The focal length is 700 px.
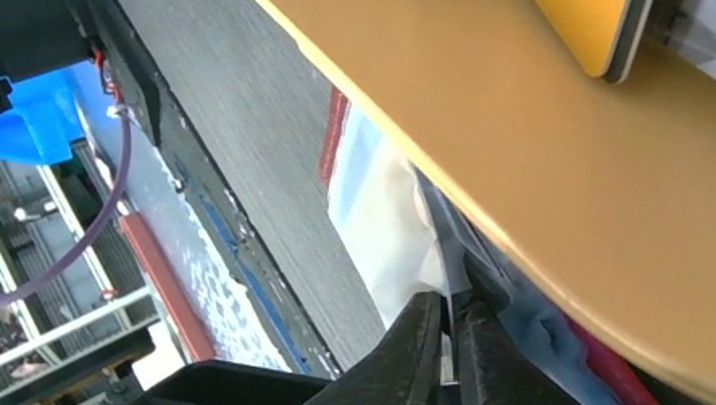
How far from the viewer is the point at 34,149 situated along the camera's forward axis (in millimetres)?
926

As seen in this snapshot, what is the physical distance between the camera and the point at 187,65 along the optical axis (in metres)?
0.35

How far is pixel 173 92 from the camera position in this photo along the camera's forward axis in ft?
1.34

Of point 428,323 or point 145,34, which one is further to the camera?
point 145,34

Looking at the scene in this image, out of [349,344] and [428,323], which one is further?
[349,344]

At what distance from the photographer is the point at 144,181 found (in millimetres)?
695

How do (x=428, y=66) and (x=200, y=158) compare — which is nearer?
(x=428, y=66)

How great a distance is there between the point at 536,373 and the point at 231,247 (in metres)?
0.36

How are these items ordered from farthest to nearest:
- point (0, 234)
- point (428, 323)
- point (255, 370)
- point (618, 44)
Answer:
point (0, 234)
point (255, 370)
point (428, 323)
point (618, 44)

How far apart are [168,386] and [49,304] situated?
156.39 inches

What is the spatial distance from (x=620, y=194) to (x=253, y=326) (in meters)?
0.46

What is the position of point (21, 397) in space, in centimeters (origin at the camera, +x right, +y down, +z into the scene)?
(-168.2, 99.3, 376.6)

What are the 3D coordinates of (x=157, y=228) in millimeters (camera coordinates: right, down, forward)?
(-214, 29, 797)

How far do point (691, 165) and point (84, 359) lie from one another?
13.667 feet

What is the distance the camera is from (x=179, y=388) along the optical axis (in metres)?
0.18

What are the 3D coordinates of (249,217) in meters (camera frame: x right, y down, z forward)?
(-0.055, 0.008, 0.378)

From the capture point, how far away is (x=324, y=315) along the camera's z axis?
0.33 meters

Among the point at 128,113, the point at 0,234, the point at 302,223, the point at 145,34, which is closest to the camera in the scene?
the point at 302,223

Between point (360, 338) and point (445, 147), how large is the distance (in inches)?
9.16

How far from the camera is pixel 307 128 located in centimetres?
23.8

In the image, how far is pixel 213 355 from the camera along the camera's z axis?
2.674 ft

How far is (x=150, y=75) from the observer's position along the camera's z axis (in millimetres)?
433

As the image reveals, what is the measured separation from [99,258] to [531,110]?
13.738ft
